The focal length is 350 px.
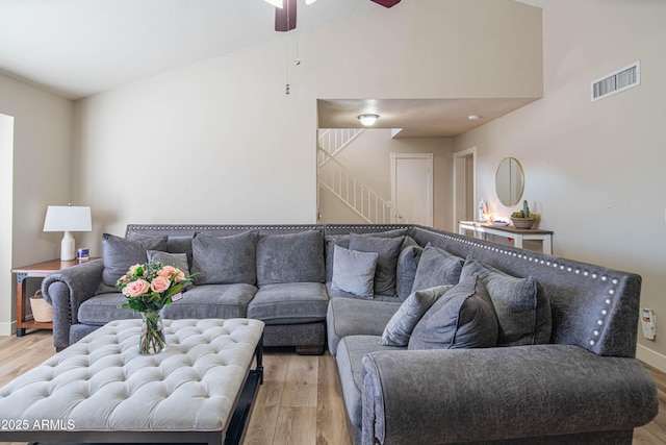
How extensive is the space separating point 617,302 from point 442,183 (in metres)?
5.56

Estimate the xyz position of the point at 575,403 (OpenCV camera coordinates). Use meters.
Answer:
(0.78, 0.58, 1.10)

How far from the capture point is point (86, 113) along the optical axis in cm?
379

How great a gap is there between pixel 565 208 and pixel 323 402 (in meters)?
3.04

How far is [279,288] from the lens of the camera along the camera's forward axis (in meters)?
3.04

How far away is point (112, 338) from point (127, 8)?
8.09 ft

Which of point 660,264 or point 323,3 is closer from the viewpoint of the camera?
point 660,264

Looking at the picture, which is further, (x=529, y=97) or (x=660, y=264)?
(x=529, y=97)

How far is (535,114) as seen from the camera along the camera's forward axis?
3.92 meters

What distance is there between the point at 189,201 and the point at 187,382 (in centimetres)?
275

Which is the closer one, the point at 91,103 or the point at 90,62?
the point at 90,62

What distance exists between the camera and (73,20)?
2637mm

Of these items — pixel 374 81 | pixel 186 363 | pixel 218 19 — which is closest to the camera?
pixel 186 363

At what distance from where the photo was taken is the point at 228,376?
1458 mm

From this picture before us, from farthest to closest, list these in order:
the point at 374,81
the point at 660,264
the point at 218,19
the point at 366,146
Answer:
the point at 366,146
the point at 374,81
the point at 218,19
the point at 660,264

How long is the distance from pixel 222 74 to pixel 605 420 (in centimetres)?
406

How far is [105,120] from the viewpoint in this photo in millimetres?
3773

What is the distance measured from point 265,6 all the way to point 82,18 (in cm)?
143

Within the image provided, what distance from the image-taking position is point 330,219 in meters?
6.07

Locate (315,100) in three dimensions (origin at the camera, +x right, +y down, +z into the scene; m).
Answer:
(-0.19, -1.33, 3.76)

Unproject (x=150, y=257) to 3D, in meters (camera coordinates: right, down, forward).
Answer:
(-1.61, 0.31, 3.04)

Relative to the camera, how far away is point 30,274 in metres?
3.06

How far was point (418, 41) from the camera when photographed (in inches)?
146
